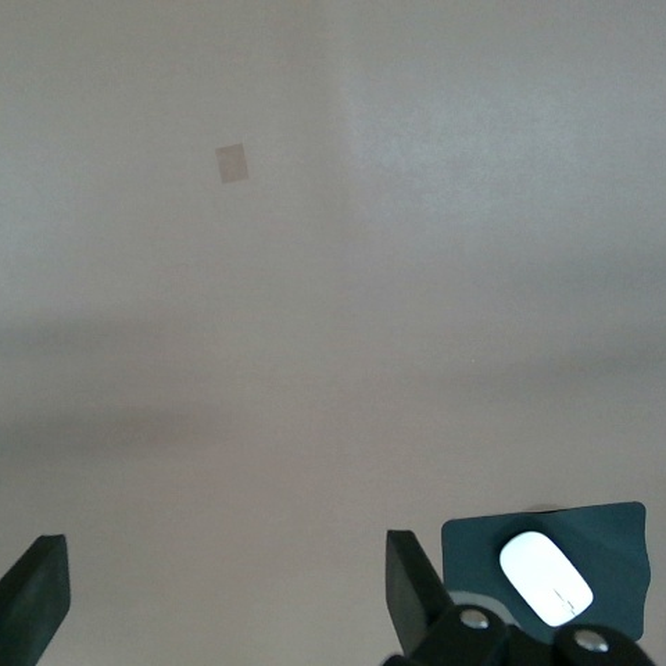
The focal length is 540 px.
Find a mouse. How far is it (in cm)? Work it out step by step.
Location: (547, 577)
Opposite edges: (513, 539), (576, 616)
Size in pixels = sqrt((576 - 513)^2 + (616 - 539)^2) = 99 px
Actual size ≈ 10.0 cm
Distance = focal length * actual size / size in pixels = 540 * 10.0 / 99 = 54.5 cm
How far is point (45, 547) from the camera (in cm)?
13.9
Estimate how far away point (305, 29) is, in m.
0.44
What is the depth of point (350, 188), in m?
0.46
